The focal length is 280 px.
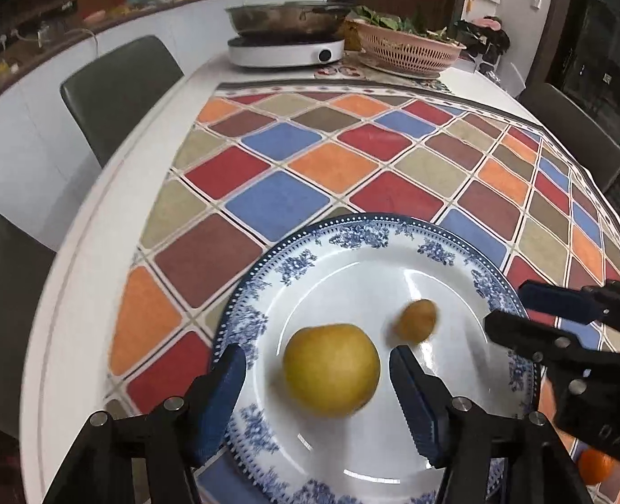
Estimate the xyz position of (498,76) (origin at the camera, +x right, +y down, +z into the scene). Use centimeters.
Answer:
(125.9, -124.9, 128.2)

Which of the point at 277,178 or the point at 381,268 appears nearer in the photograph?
the point at 381,268

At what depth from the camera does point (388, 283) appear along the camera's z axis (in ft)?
0.60

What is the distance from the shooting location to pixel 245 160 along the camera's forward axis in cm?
27.3

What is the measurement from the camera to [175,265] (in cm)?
19.7

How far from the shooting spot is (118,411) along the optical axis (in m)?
0.13

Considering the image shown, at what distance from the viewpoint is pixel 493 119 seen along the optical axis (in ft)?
1.31

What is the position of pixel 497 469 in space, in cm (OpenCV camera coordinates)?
(11.2, 12.6, 9.7)

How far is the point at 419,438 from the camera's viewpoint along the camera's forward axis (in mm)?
68

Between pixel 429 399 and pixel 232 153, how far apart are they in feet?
0.94

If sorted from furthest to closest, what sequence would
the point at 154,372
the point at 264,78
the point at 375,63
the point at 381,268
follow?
the point at 375,63, the point at 264,78, the point at 381,268, the point at 154,372

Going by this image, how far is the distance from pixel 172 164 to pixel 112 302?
0.557ft

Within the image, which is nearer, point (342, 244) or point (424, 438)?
point (424, 438)

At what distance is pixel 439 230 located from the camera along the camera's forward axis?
0.654 ft

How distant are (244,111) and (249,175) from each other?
15.7 cm

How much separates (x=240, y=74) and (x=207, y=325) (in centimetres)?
50.3

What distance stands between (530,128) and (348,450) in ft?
2.22

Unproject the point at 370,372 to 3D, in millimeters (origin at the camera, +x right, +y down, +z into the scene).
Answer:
(28, 54, 115)

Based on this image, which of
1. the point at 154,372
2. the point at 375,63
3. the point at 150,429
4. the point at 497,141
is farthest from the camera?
the point at 375,63

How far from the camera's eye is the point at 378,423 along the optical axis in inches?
5.13

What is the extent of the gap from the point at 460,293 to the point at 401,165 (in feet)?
0.50

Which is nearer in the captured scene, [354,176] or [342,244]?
[342,244]

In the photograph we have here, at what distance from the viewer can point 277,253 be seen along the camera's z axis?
0.610ft
